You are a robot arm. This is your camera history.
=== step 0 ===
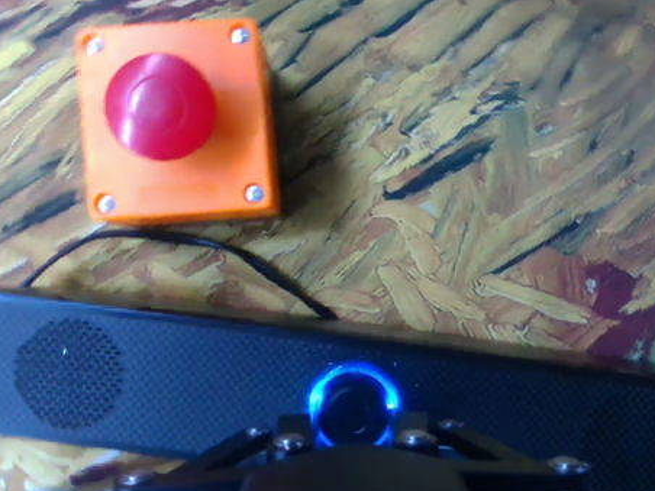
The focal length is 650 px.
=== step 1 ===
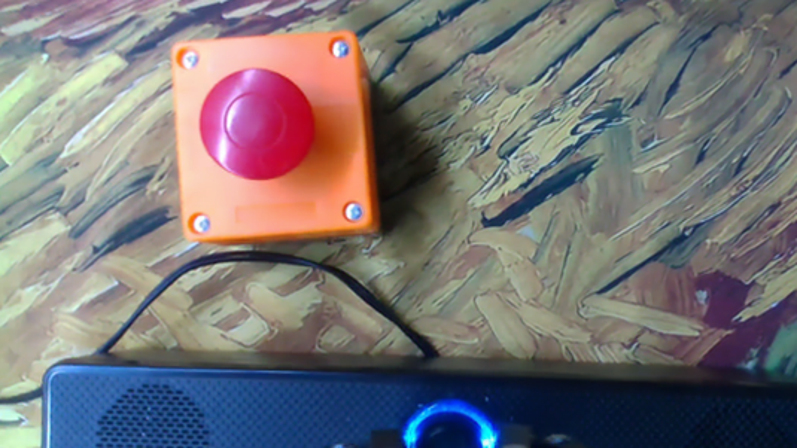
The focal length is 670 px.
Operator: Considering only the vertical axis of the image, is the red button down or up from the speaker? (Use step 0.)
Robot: up
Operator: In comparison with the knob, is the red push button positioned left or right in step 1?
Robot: left
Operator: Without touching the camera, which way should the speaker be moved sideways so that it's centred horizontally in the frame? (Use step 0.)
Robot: right
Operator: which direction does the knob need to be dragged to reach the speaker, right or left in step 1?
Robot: left
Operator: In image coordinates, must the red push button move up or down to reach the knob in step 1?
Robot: down
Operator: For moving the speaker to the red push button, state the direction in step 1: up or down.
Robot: up
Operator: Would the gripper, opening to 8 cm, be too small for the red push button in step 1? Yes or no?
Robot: no
